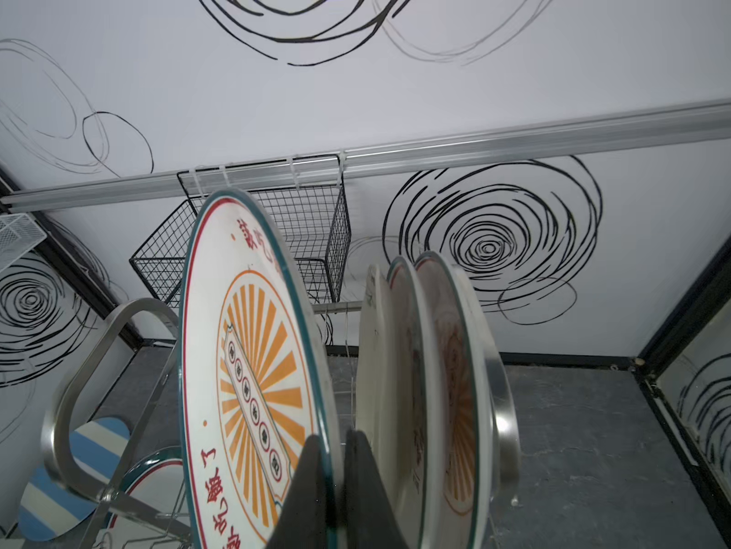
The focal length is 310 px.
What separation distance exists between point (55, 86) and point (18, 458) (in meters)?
0.686

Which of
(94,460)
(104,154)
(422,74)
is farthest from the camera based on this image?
(94,460)

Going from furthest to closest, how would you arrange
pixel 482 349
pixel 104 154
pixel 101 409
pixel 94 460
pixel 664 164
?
pixel 101 409 > pixel 94 460 > pixel 104 154 > pixel 664 164 > pixel 482 349

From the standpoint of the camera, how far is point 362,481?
71 mm

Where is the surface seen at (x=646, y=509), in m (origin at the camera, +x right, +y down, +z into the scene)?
(0.389, 0.307, 0.473)

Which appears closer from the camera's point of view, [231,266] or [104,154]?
[231,266]

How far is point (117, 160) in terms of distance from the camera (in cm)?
48.8

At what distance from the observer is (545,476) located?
505 mm

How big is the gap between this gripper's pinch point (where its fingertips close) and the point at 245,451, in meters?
0.104

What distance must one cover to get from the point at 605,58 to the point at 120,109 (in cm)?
63.2

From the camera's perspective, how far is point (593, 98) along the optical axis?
0.378 metres

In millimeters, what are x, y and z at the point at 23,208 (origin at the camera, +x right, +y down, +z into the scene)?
(-670, -120, 525)

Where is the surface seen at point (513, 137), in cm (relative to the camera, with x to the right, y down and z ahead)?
(17.6, -15.5, 39.1)

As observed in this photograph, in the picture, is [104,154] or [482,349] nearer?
[482,349]

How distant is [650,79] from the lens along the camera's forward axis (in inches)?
14.32

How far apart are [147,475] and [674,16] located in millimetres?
950

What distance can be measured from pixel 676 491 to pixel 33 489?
110.2cm

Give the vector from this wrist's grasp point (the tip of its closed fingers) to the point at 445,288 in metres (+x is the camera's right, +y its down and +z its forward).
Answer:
(0.056, -0.042, 0.088)

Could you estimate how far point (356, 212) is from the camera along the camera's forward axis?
20.19 inches

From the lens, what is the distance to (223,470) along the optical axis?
0.181m

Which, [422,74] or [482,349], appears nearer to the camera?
[482,349]

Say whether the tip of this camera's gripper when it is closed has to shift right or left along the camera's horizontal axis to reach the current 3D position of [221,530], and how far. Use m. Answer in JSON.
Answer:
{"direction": "left", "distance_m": 0.072}

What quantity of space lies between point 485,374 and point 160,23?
1.651 feet

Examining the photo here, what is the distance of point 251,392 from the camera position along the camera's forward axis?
16.4 cm

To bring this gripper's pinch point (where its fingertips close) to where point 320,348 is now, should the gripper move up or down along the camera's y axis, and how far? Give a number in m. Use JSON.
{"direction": "up", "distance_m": 0.032}

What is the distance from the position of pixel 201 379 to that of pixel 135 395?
0.680 metres

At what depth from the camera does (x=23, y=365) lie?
570mm
